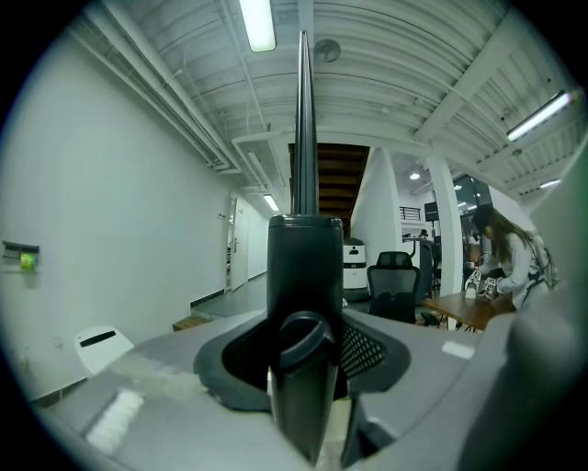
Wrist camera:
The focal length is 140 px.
Input: Need depth of pixel (385, 169) from the camera.
Output: About 5.5 ft
Input: Need depth of pixel (238, 166) from the camera.
Output: About 6.8 ft
Input: Need depth of pixel (289, 115) from the camera.
Output: About 4.9 ft
Input: Need depth of pixel (228, 192) from the camera.
Output: About 9.0 ft
Input: Need depth of pixel (390, 306) from the camera.
Output: About 3.6 ft
Input: Need depth of pixel (241, 231) from the camera.
Output: About 10.8 ft
Input: Give the depth of pixel (394, 224) relative to the camera.
Output: About 5.1 ft
